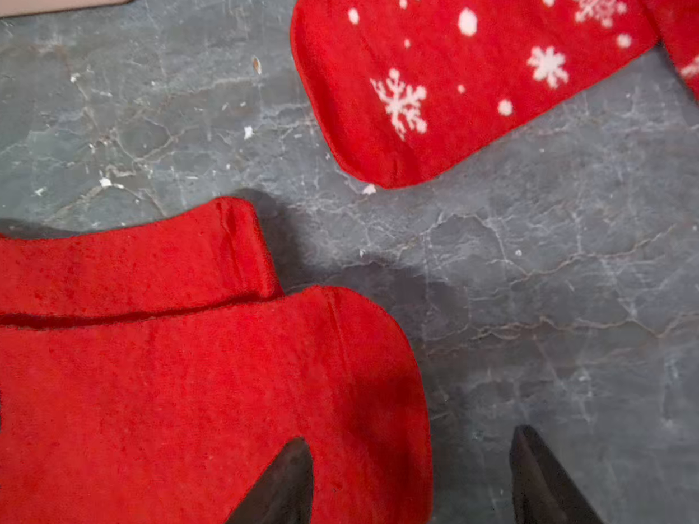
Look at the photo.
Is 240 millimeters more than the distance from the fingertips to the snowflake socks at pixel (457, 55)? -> yes
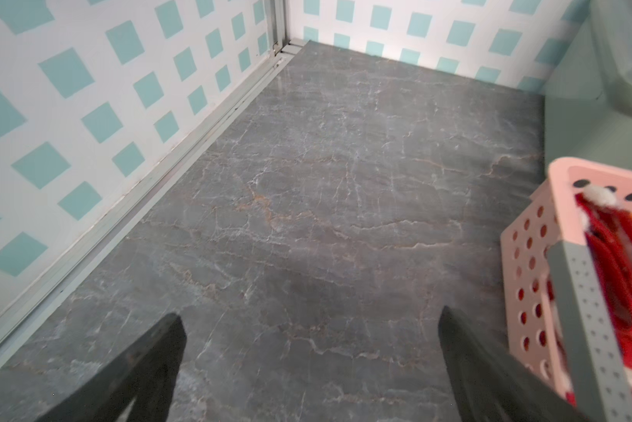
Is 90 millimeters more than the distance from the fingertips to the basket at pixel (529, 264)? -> no
